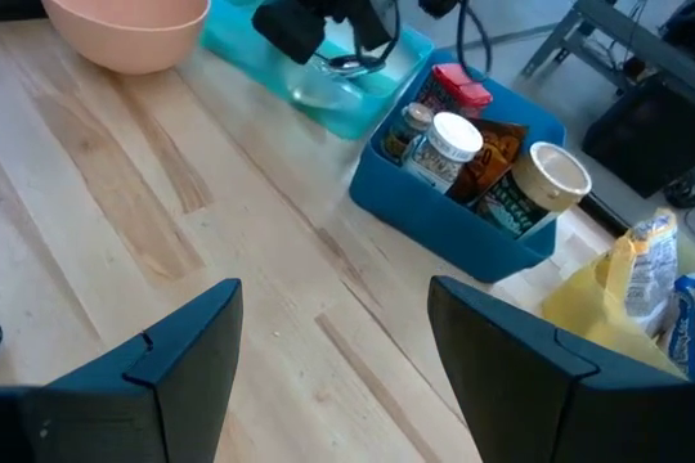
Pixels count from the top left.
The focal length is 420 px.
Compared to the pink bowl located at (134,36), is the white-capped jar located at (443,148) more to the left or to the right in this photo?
right
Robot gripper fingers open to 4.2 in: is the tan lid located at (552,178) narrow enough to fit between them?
yes
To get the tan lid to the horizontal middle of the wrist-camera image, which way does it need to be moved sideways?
left
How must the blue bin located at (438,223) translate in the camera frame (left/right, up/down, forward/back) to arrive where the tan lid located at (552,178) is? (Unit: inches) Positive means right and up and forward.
[+4, +1, -1]
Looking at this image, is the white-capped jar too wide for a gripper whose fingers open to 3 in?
no
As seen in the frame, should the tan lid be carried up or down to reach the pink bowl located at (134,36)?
up
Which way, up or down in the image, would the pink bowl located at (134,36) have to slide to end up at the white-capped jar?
down
